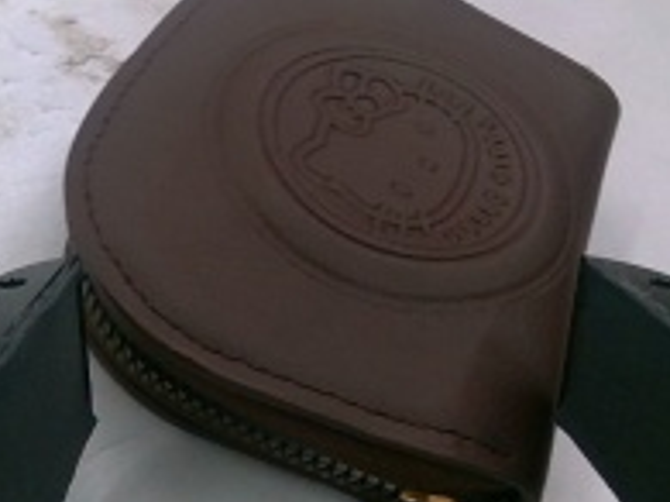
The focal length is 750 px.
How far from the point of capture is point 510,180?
0.398ft

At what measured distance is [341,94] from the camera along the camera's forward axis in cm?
12.3

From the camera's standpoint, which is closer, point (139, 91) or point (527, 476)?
point (527, 476)

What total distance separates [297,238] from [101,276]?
0.026m

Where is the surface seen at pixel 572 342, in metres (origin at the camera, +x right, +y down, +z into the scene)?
(0.032, 0.012, 0.104)

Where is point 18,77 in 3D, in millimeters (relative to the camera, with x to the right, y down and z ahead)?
(-65, -36, 150)

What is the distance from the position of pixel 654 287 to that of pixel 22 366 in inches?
2.94

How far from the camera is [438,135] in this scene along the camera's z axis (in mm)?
123

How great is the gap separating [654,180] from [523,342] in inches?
4.27

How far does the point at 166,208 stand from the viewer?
3.91 inches

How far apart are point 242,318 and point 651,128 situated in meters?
0.152

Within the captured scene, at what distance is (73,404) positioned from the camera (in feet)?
0.286

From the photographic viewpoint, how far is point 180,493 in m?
0.108

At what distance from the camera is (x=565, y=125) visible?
140mm

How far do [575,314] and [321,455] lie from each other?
3.9 centimetres

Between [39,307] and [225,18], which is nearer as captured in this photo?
[39,307]

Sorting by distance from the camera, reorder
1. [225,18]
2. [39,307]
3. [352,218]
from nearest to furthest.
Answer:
1. [39,307]
2. [352,218]
3. [225,18]

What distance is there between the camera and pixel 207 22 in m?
0.135

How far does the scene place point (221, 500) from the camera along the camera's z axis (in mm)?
110

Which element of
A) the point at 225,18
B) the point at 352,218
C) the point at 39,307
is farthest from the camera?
the point at 225,18

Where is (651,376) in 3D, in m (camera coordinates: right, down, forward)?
(0.035, 0.014, 0.087)

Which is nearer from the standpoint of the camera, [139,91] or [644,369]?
[644,369]
